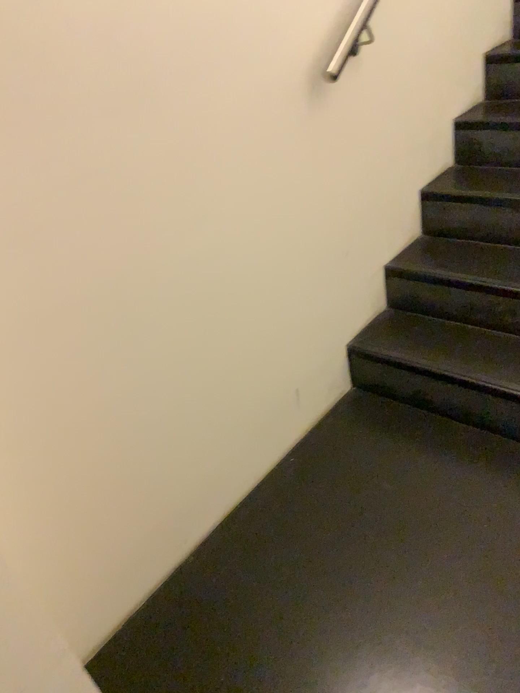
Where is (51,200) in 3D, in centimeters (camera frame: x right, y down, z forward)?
(-37, -25, 103)

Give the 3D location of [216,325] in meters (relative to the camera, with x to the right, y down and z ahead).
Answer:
(-0.11, -0.04, 1.44)

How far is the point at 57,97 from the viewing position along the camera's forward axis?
100 cm

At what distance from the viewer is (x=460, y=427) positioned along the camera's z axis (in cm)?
176

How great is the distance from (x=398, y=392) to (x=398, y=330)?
0.72 ft

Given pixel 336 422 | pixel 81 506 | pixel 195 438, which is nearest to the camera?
pixel 81 506

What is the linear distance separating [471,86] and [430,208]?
531 mm

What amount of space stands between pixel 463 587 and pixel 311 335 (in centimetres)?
79

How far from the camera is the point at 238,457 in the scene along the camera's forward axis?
5.36 ft

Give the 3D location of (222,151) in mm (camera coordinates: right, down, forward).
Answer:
(-84, -429, 1318)

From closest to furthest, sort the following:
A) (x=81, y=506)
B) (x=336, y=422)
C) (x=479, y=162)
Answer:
(x=81, y=506) < (x=336, y=422) < (x=479, y=162)

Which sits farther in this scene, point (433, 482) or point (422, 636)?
point (433, 482)

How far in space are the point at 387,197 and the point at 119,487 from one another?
4.13ft

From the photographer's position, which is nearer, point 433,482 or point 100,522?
point 100,522

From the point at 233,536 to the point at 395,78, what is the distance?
145 cm

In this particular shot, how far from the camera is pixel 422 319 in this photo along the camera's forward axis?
6.48 feet

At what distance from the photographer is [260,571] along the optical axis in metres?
1.48

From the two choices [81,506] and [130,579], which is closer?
[81,506]

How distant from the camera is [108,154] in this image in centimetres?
110

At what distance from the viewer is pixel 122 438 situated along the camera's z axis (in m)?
1.29

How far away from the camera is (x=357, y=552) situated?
147 centimetres

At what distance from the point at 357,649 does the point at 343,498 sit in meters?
0.43

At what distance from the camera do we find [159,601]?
4.80ft
